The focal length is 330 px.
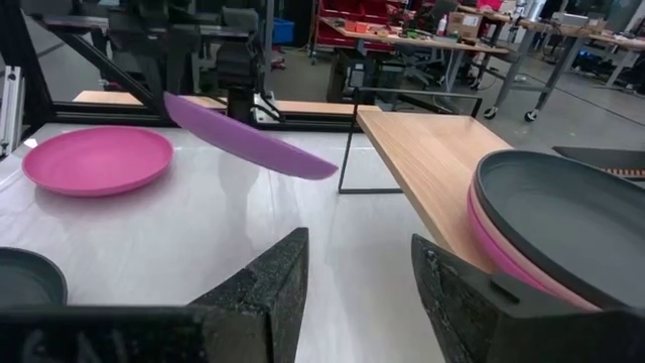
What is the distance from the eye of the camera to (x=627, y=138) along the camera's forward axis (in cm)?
336.4

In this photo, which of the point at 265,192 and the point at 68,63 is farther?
the point at 68,63

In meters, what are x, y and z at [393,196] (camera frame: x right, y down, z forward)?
(0.120, 0.022, 0.560)

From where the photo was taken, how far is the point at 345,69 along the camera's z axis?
2815 mm

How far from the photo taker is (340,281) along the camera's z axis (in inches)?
15.61

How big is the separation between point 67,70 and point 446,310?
360.3cm

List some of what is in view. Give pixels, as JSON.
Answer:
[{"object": "red cabinet", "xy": [348, 20]}]

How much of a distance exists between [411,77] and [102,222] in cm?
368.7

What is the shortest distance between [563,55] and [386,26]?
1875 mm

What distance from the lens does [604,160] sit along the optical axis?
9.340ft

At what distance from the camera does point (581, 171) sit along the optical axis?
1.009ft

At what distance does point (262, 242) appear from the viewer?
0.431 m

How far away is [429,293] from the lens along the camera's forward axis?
0.090 m

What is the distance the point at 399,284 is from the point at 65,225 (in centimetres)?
42.6

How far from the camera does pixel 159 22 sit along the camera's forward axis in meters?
0.277

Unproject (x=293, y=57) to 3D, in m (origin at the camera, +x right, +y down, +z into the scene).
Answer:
(-0.351, -1.467, 3.824)

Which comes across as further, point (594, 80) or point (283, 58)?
point (594, 80)

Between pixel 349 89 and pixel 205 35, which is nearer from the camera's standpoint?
pixel 205 35
